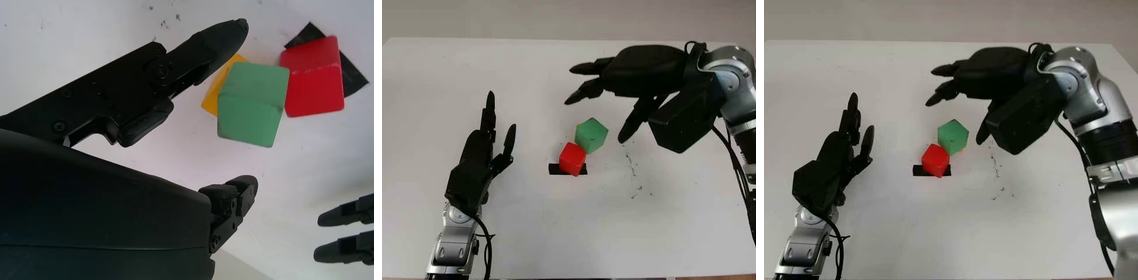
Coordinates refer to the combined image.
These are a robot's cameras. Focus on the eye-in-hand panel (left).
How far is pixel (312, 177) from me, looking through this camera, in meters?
approx. 0.353 meters
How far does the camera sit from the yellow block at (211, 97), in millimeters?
approx. 242 millimeters
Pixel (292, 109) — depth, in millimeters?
approx. 217 millimeters
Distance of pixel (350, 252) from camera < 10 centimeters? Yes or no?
no
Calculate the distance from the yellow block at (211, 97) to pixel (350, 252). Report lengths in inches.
approx. 9.5 inches
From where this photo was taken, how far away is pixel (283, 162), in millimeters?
approx. 349 millimeters
